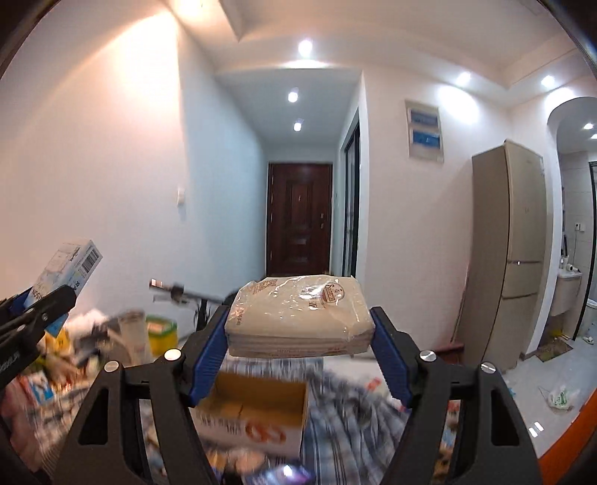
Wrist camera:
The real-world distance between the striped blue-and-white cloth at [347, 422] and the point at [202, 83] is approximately 208.0cm.
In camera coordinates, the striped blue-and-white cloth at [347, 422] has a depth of 36.2cm.
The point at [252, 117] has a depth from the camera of 261.0cm.
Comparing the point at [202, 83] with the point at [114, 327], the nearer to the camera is the point at [114, 327].
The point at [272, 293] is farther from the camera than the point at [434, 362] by 5.7cm.
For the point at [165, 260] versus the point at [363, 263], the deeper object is the point at [363, 263].
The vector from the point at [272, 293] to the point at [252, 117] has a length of 309.9cm.
